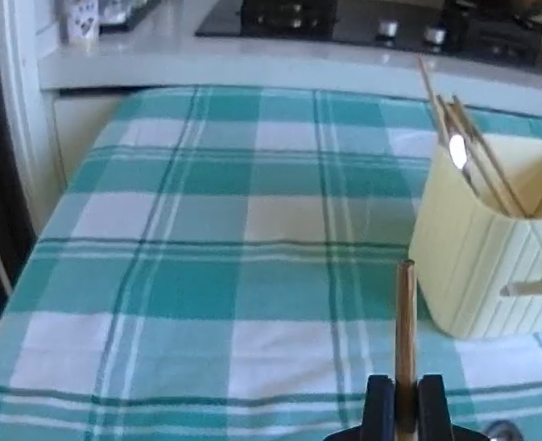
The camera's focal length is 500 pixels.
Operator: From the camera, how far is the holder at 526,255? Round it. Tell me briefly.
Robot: Looking through the camera, the holder at 526,255 is about 0.31m away.
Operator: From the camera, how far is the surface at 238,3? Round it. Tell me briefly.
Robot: Looking through the camera, the surface at 238,3 is about 0.98m away.
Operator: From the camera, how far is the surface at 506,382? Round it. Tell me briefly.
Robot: Looking through the camera, the surface at 506,382 is about 0.33m away.
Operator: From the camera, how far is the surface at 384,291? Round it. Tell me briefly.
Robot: Looking through the camera, the surface at 384,291 is about 0.42m away.
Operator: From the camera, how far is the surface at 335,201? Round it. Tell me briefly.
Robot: Looking through the camera, the surface at 335,201 is about 0.52m away.
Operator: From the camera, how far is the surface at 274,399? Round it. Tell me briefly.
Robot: Looking through the camera, the surface at 274,399 is about 0.33m away.
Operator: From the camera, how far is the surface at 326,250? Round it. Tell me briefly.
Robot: Looking through the camera, the surface at 326,250 is about 0.46m away.
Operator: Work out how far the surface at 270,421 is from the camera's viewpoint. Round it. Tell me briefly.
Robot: From the lens, the surface at 270,421 is about 0.32m away.
